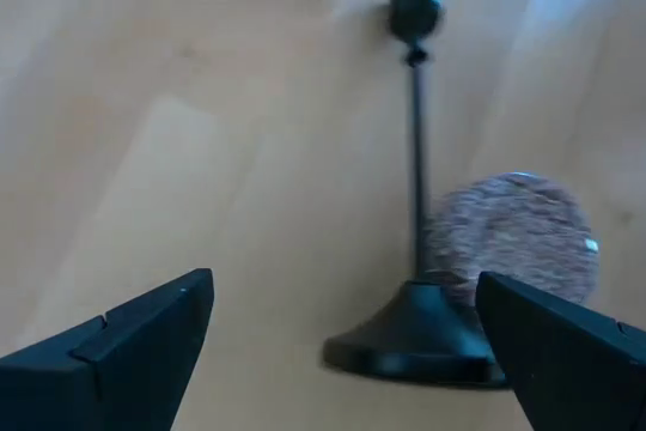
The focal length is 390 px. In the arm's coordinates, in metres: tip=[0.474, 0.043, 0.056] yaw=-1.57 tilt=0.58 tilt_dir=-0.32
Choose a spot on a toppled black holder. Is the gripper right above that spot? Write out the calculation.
Toppled black holder: at (414, 323)
Going straight down, the gripper lands at: (305, 290)
Offset right in the image ~ 0.026 m
Offset up in the image ~ -0.011 m
Image right, in the arm's axes = (cos(yaw), sin(yaw)) = (cos(-1.57), sin(-1.57)) = (0.001, -1.000)
Image up, in the arm's axes = (-sin(yaw), cos(yaw)) = (1.000, 0.001)
Move = offset right * image right + offset up * image up = 0.026 * (0.001, -1.000) + (-0.011) * (1.000, 0.001) = (-0.011, -0.026) m
New position = tip + move = (0.474, 0.043) + (-0.011, -0.026) = (0.463, 0.017) m
Length of the move = sqrt((-0.011)**2 + (-0.026)**2) = 0.028 m
Lined up (within 0.02 m)? 0.028 >= 0.02, so no
